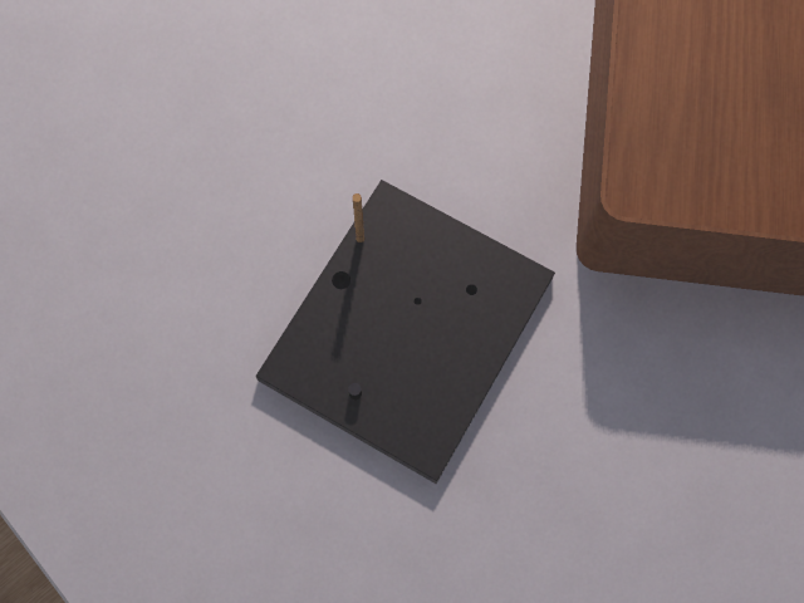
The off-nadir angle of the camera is 18°.
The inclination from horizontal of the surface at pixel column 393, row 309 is 0°.
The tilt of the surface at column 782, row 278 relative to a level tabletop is 90°.
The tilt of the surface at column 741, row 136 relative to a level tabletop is 0°.
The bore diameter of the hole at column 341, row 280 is 1 cm.
